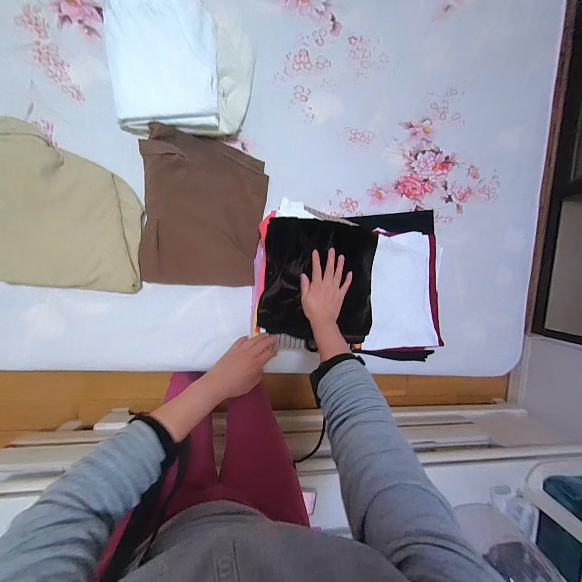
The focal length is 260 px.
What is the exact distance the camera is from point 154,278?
2.127ft

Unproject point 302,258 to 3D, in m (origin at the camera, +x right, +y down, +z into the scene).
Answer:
(0.025, -0.071, 0.569)

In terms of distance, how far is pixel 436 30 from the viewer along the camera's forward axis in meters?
0.724

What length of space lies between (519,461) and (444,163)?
111.8 cm

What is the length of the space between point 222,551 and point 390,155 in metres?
0.860

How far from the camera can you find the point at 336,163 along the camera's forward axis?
0.722 meters

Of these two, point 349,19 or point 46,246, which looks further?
point 349,19

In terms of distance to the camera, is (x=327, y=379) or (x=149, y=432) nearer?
(x=149, y=432)

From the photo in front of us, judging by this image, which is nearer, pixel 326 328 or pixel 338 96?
pixel 326 328

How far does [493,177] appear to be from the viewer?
2.548 feet

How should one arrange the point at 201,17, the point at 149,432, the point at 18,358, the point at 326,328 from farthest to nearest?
the point at 18,358 > the point at 201,17 > the point at 326,328 > the point at 149,432

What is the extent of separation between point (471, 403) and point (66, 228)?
183.2 cm

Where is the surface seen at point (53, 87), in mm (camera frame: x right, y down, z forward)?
(-548, -470, 607)

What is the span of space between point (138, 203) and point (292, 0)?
0.655 meters

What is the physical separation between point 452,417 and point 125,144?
158.5 cm

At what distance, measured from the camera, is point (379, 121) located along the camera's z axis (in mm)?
725

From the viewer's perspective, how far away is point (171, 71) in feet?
1.895

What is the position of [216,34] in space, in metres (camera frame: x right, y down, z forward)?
(-0.174, -0.596, 0.611)

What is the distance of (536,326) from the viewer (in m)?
1.399

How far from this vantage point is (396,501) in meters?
0.247

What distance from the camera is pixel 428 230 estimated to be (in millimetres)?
738

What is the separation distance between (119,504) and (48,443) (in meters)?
1.006

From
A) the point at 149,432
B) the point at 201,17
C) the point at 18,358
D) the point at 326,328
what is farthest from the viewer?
the point at 18,358
